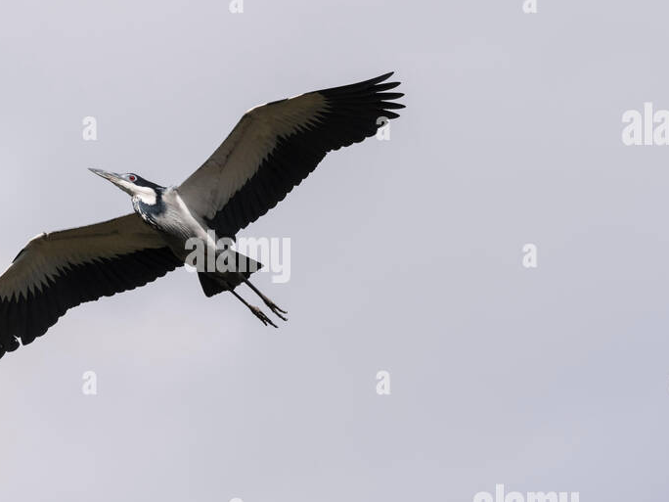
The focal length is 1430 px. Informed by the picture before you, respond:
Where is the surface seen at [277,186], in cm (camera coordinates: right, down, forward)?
(-54, -61, 1341)

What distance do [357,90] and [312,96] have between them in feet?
1.45

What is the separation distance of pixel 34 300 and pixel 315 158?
3295 mm

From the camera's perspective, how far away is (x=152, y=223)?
1335 centimetres

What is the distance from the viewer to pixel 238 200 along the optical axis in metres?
13.6

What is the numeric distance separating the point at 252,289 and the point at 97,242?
5.33 feet

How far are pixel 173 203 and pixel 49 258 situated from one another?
63.5 inches

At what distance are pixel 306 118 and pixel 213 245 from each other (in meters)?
1.45

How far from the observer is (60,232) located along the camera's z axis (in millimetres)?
13672

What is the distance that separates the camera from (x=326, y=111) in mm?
13133

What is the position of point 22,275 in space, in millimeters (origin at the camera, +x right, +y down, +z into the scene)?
(-3122, 241, 14157)

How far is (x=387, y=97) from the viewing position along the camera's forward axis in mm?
13073

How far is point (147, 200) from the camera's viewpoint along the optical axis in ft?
43.4

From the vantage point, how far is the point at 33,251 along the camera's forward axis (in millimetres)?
13911

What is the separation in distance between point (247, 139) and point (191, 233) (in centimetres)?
103

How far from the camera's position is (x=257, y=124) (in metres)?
13.1

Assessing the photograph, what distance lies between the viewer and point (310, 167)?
1329cm

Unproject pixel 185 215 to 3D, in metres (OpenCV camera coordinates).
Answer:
(-1.39, -0.33, 13.30)
